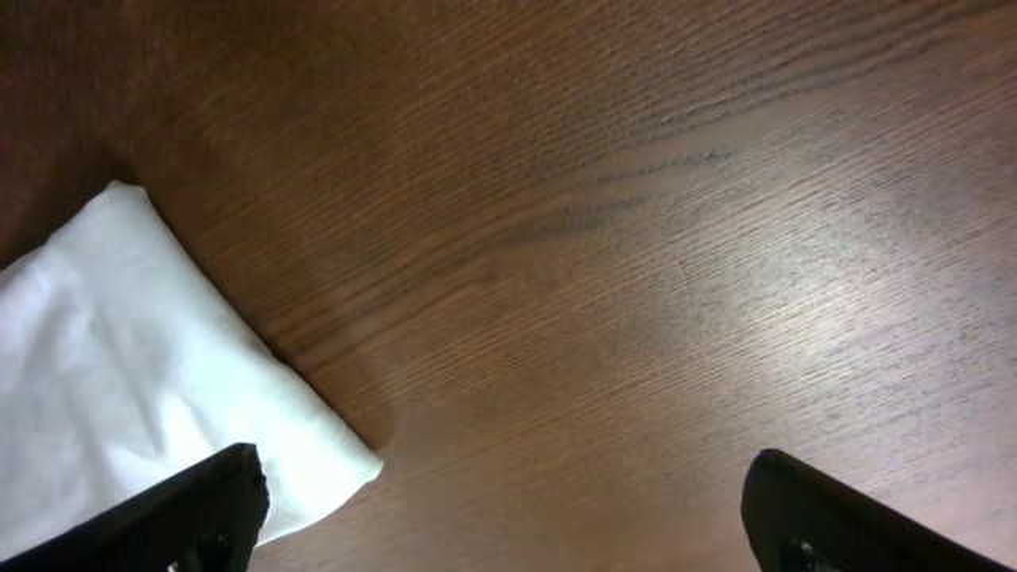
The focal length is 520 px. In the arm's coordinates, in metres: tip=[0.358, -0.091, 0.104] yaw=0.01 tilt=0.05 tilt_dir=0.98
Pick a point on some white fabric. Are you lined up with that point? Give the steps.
White fabric: at (143, 380)
Spot straight below the gripper: (497, 261)
Offset right in the image ≈ -0.153 m
Offset up in the image ≈ -0.053 m
Image right, in the arm's axes = (cos(yaw), sin(yaw)) = (cos(0.01), sin(0.01)) = (1.000, 0.010)
Image up, in the arm's axes = (-sin(yaw), cos(yaw)) = (-0.010, 1.000)
Move = offset right × image right + offset up × image up = -0.153 × (1.000, 0.010) + (-0.053) × (-0.010, 1.000) = (-0.152, -0.055) m
New position = tip + move = (0.358, -0.091) + (-0.152, -0.055) = (0.206, -0.146) m
Length of the move = √((-0.152)² + (-0.055)²) = 0.162 m
Lined up (within 0.02 m)? 0.162 ≥ 0.02, so no
